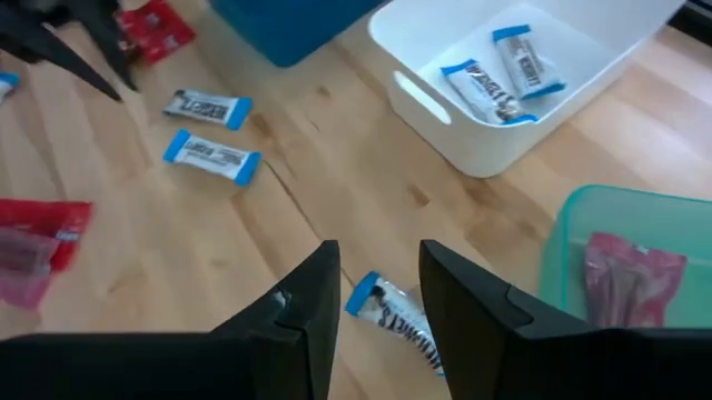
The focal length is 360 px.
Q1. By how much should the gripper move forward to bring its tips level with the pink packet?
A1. Close to 9.7 cm.

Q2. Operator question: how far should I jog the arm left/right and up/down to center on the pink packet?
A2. Translate 15.9 cm to the right and 7.0 cm down.

